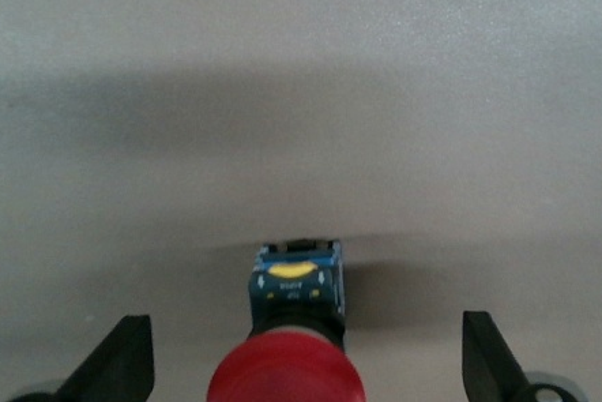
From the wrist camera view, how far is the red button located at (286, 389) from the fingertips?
0.04 meters
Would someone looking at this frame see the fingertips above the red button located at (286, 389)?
yes
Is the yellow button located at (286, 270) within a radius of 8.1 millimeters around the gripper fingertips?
no
